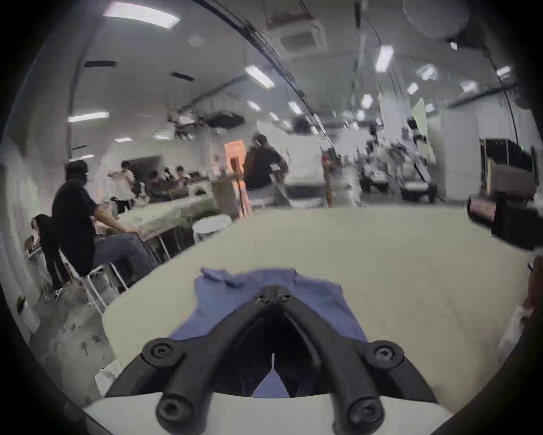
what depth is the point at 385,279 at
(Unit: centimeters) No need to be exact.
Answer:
The depth is 33 cm.
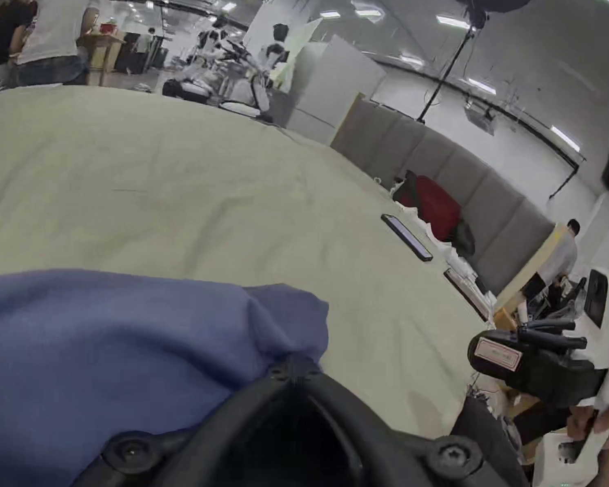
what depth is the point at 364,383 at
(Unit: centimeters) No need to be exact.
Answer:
The depth is 16 cm.
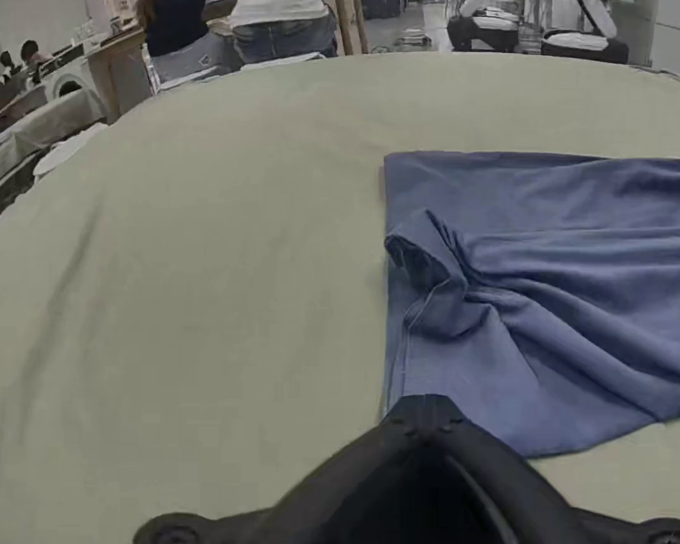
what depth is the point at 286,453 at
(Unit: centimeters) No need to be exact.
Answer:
The depth is 16 cm.
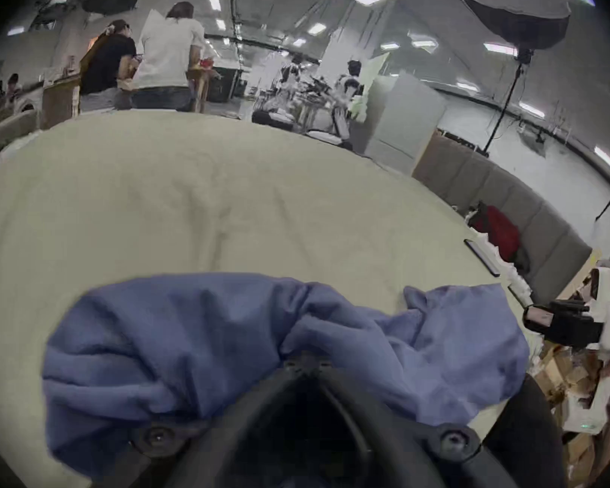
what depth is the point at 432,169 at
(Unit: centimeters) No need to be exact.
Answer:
The depth is 110 cm.
